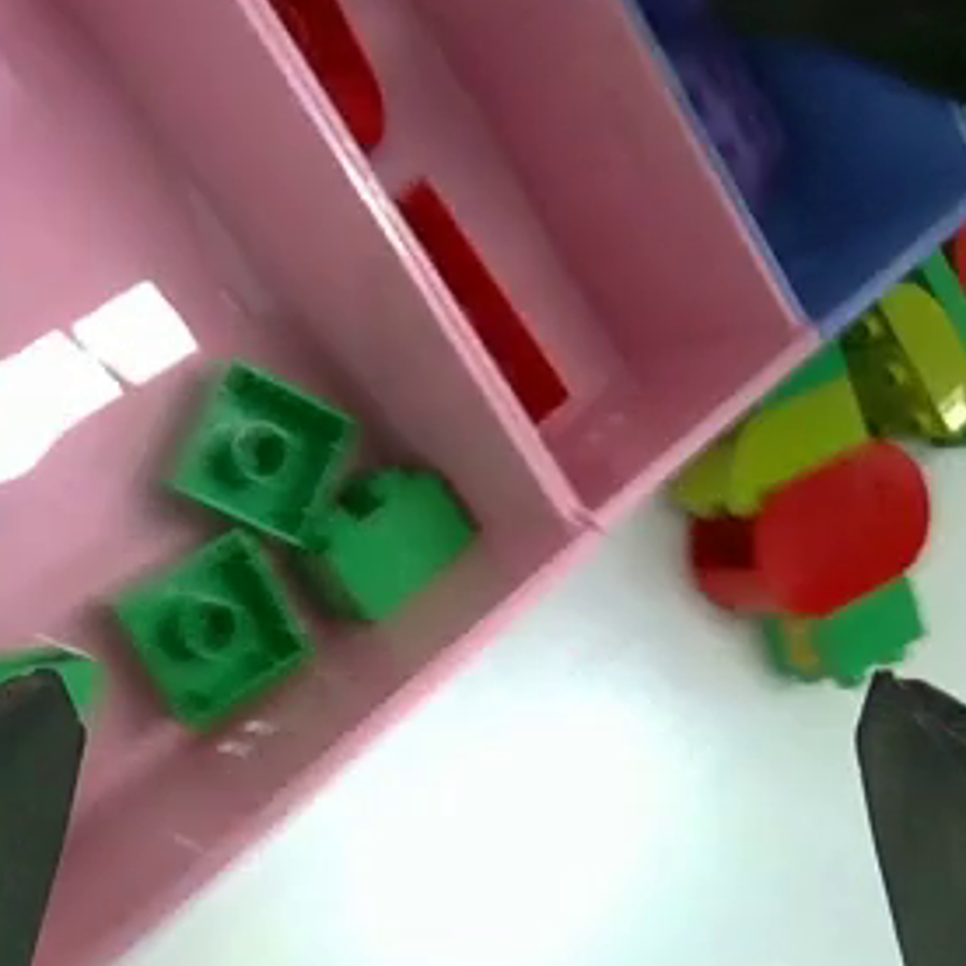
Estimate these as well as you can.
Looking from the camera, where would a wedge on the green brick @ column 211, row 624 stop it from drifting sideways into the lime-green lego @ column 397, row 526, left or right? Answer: right
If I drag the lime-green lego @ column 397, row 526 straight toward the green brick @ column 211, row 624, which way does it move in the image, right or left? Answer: left
